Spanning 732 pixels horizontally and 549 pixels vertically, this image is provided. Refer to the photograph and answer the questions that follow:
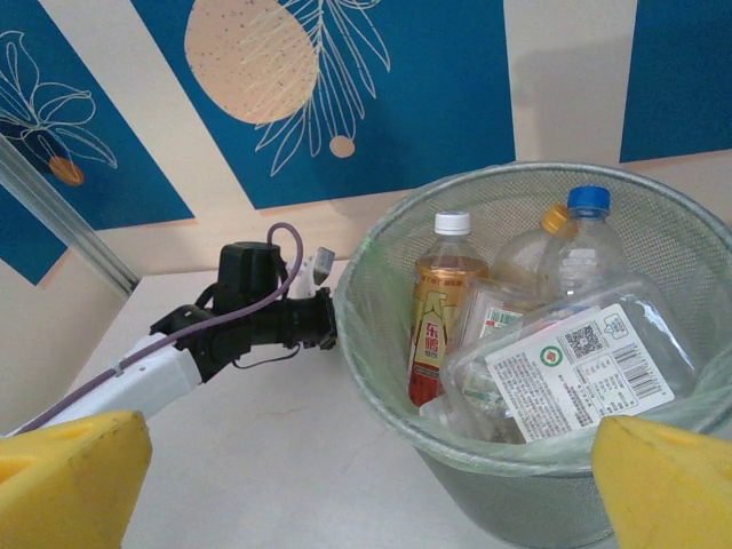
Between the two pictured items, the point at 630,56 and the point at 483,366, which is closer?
the point at 483,366

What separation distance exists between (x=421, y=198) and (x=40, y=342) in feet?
2.550

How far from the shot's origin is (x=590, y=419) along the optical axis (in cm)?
26.0

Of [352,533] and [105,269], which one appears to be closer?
[352,533]

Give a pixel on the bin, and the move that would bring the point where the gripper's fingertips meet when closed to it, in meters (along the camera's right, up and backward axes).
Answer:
(515, 200), offset (0.134, 0.100, -0.307)

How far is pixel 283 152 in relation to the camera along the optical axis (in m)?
0.654

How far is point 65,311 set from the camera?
851 millimetres

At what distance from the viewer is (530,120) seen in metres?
0.547

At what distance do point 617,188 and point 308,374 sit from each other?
46.1 cm

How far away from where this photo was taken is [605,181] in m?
0.351

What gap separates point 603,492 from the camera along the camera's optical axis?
3.58 inches

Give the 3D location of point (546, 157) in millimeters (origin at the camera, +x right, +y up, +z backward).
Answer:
(236, 152, -579)

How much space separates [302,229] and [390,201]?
0.552 feet

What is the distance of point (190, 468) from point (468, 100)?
597 mm

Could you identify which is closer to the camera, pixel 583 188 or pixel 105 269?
pixel 583 188

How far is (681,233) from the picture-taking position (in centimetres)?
31.5

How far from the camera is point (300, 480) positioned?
0.544 metres

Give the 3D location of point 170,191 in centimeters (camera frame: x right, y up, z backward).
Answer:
(-32.6, 14.0, -75.7)
